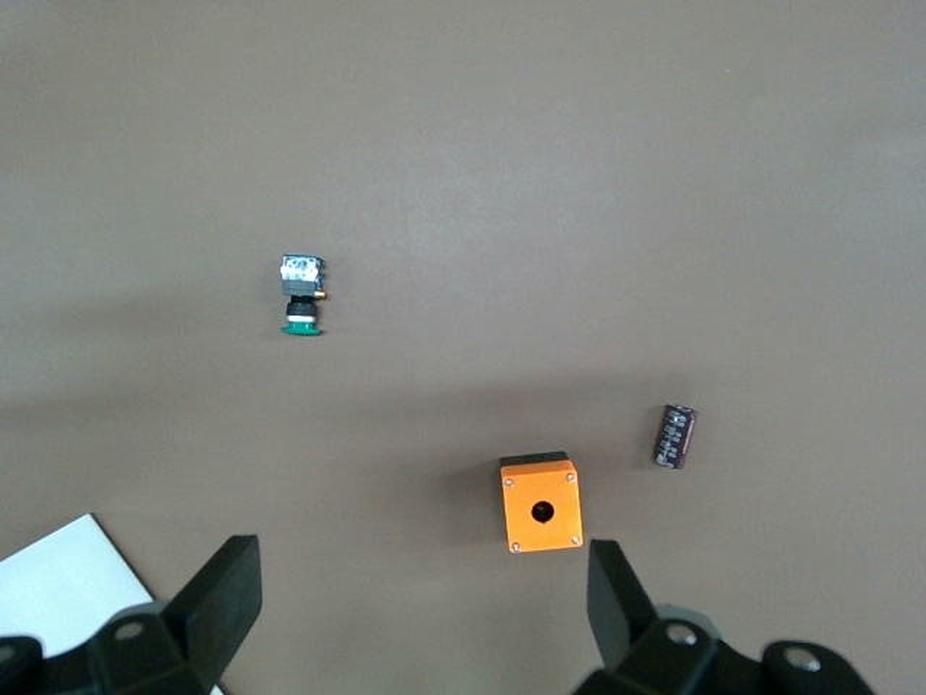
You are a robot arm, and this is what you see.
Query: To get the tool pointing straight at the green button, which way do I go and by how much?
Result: 15.0 cm to the left; 6.4 cm up
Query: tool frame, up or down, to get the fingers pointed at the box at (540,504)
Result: down
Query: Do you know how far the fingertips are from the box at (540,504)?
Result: 40.8 cm
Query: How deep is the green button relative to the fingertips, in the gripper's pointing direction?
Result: 41.0 cm
